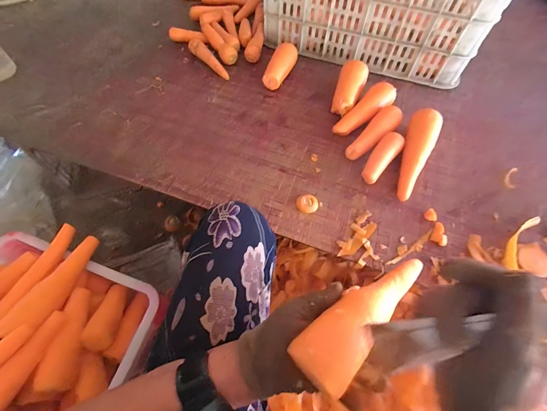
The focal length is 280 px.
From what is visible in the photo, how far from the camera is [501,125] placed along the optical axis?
627 mm

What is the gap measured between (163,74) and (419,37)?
1.916ft

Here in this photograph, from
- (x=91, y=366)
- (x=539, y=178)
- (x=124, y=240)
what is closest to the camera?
(x=91, y=366)

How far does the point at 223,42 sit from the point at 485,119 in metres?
0.631

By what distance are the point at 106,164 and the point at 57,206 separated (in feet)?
1.629

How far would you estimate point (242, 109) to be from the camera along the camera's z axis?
0.622 metres

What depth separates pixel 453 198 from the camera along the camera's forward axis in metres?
0.522

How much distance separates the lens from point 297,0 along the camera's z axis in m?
0.631

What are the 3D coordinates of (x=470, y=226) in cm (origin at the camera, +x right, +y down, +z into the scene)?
(34.6, 3.6, 49.3)

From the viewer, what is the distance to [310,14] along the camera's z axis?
0.648m

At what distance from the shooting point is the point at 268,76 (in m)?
0.623

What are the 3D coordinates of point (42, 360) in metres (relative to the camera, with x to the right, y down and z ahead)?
(-0.333, 0.224, 0.406)

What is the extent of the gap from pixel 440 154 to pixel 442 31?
0.260 meters

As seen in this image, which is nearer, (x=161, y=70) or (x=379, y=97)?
(x=379, y=97)

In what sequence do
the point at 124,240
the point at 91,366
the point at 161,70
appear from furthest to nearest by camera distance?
the point at 124,240 → the point at 161,70 → the point at 91,366

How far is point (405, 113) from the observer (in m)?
0.643

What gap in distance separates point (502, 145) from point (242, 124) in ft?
1.808

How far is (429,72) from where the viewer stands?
65.8cm

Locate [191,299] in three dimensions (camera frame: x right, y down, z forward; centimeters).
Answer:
(-10.0, 11.6, 34.5)

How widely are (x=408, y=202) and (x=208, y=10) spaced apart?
0.703m

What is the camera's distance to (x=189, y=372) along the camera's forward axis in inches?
11.66

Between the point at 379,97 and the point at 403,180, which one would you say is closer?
the point at 403,180
